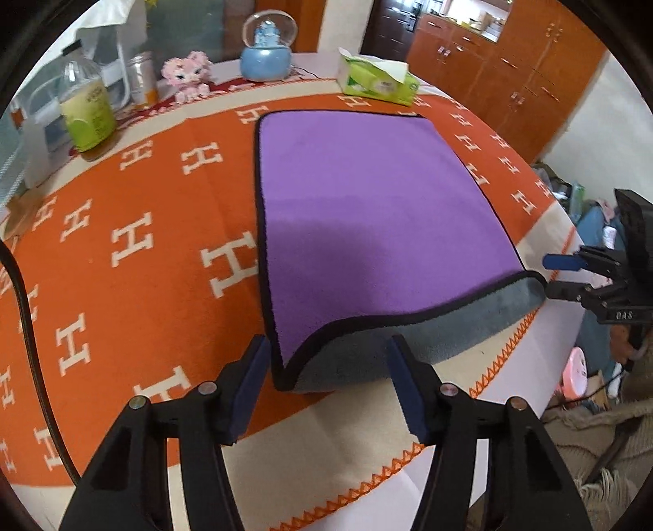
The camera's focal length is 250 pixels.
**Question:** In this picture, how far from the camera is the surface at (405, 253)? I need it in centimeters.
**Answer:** Roughly 21.1 cm from the viewpoint.

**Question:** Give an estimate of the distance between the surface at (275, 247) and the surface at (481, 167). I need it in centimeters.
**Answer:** Just about 36.3 cm.

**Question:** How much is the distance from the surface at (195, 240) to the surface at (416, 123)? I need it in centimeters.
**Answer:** I'd say 36.5 cm.

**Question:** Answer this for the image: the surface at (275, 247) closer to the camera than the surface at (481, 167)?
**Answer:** Yes.

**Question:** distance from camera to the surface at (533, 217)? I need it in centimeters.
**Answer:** Looks like 30.1 cm.

